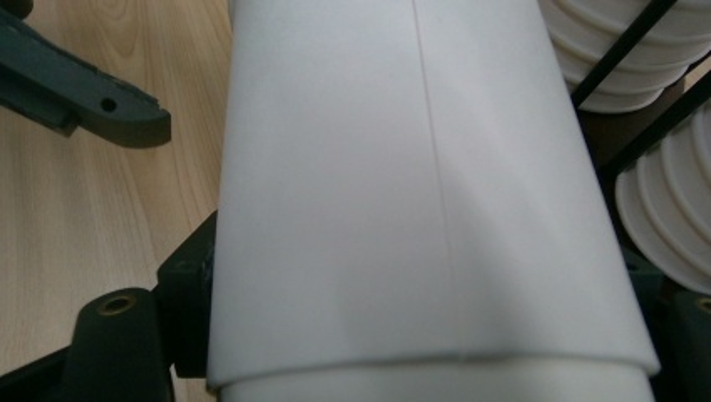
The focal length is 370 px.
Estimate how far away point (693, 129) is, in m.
0.128
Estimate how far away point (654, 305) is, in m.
0.074
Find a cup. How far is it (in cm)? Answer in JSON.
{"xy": [420, 193], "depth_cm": 5.9}
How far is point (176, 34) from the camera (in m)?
0.230
